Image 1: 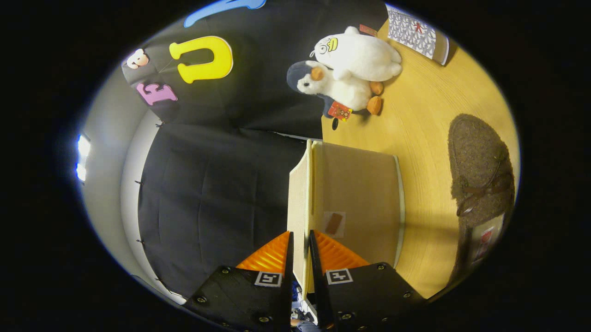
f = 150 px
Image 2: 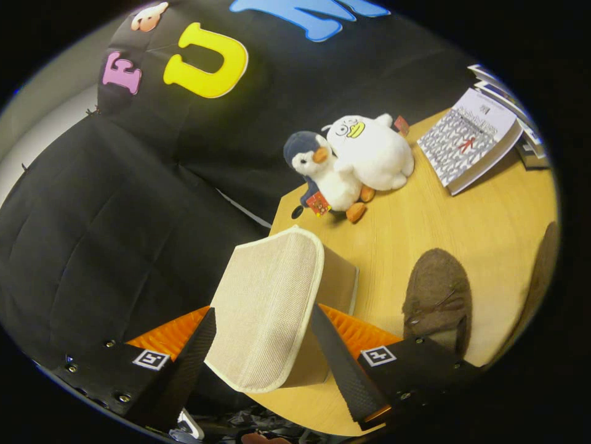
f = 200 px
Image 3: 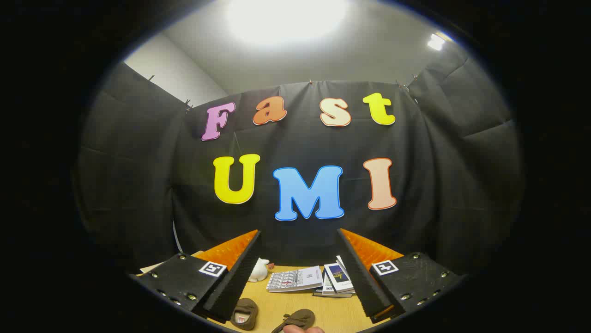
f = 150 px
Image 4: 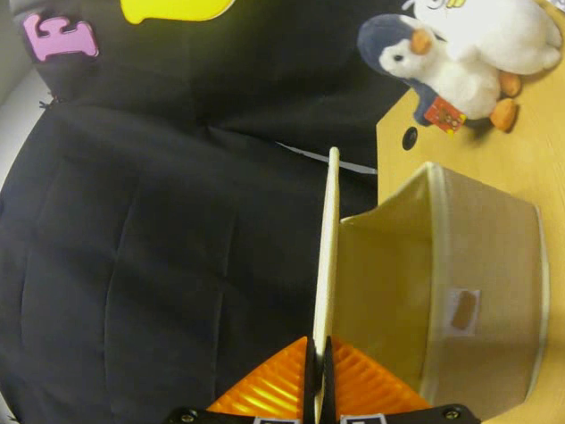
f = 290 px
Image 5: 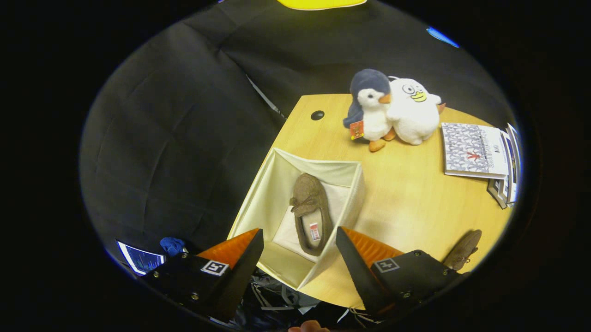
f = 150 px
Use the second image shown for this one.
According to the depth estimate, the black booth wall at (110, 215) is 63.6 cm from the camera.
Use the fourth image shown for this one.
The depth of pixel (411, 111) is 57.6 cm.
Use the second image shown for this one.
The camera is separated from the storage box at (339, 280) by 29.6 cm.
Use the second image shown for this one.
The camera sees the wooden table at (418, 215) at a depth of 32.1 cm.
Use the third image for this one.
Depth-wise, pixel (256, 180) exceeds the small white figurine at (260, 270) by 25.7 cm.
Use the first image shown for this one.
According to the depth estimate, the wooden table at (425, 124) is 17.8 cm from the camera.
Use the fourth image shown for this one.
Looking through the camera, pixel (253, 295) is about 87.1 cm away.
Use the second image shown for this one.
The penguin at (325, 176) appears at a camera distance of 40.7 cm.
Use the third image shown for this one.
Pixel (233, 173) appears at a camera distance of 83.9 cm.
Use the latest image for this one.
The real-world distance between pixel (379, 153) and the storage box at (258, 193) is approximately 33.3 cm.
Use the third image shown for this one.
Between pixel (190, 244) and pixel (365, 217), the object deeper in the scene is pixel (190, 244).
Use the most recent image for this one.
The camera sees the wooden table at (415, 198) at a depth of 28.0 cm.
